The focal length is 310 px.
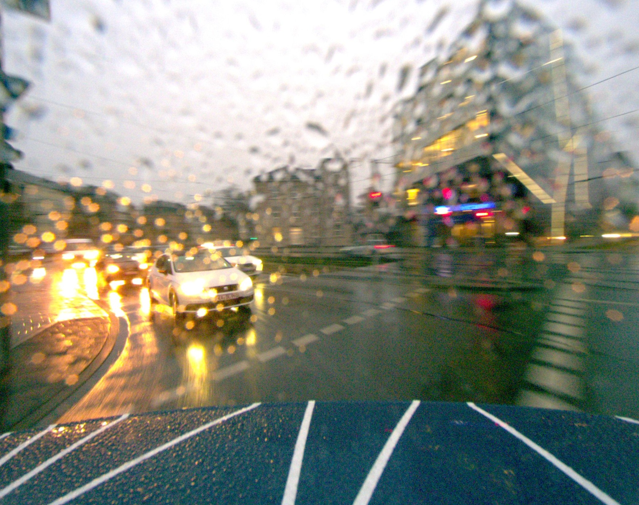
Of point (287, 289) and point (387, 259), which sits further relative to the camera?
point (387, 259)

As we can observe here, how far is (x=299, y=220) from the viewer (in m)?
55.3

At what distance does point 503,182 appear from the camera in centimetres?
3650

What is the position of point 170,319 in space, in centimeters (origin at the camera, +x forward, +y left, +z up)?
(667, 325, -144)

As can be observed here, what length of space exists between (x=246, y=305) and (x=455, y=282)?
671 cm

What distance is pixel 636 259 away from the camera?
16.1m

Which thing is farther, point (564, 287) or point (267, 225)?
point (267, 225)

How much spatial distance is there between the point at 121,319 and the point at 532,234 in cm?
3539

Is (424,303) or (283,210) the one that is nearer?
(424,303)

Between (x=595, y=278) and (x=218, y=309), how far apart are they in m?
12.2

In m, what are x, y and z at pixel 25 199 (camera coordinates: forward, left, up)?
(66.49, 65.15, 11.68)

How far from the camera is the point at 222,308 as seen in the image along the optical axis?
21.4ft

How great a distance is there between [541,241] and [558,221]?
776 centimetres

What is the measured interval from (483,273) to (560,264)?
569cm

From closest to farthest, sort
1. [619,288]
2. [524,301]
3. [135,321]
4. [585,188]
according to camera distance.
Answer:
[135,321] < [524,301] < [619,288] < [585,188]

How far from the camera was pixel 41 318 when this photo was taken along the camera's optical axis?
7.37 meters

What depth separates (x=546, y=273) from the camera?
467 inches

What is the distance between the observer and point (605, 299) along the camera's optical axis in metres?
7.36

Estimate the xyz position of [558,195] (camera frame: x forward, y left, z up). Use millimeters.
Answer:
(37816, -28521, 6845)

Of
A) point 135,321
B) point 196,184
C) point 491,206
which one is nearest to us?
point 135,321

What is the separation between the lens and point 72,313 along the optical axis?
7.96 m

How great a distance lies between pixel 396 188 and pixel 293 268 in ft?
107

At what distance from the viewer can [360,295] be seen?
9012 mm
